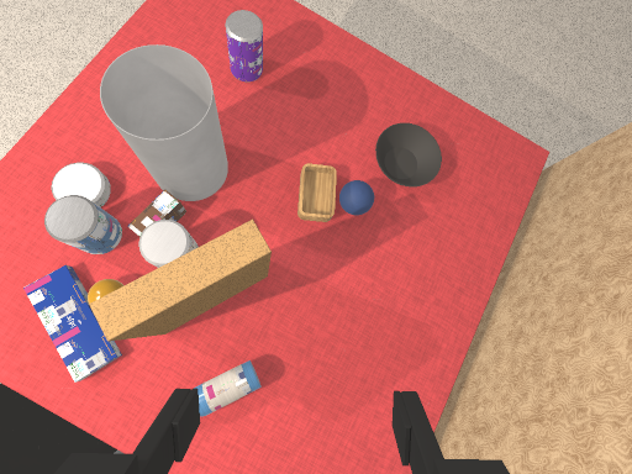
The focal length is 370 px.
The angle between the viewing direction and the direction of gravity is 15 degrees.
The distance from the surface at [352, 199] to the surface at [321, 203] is 7.3 cm.
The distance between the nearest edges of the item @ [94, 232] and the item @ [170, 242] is 6.6 cm.
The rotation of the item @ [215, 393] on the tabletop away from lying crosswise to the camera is 25 degrees.
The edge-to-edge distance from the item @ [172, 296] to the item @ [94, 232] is 13.0 cm.
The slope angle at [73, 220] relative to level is 0 degrees.
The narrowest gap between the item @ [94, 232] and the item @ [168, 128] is 9.4 cm.
